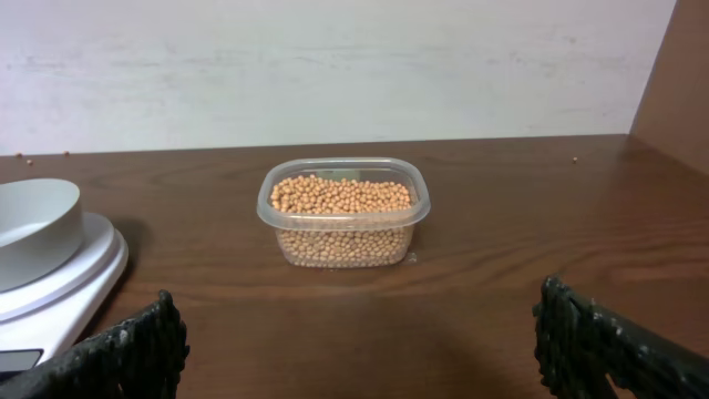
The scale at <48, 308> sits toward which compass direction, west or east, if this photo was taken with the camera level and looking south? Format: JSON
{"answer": "east"}
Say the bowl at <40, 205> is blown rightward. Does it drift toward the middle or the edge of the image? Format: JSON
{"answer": "the middle"}
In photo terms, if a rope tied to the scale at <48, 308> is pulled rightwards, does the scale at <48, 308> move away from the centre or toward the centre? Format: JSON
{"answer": "toward the centre"}
